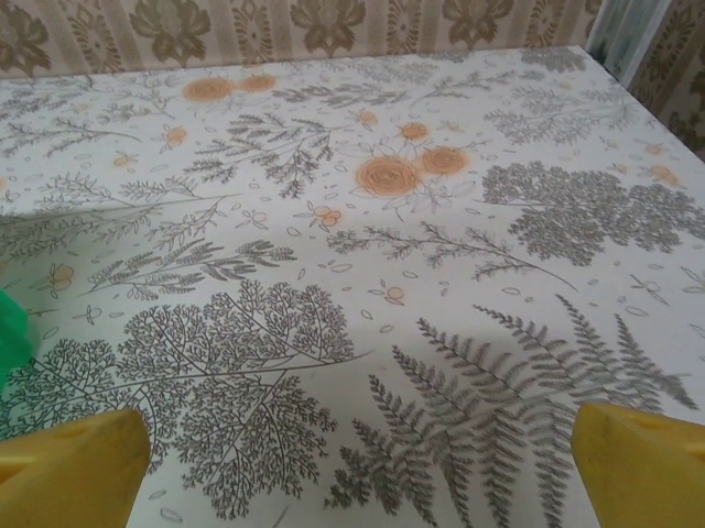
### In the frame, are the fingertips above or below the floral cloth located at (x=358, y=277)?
Below.

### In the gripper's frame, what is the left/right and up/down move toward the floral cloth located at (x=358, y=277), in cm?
0.1 to the right; 3.0 down

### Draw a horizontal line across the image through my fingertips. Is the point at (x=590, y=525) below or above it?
Below.

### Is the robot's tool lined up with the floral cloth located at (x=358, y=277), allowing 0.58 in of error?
No.

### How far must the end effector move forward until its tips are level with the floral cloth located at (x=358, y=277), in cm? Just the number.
13.1

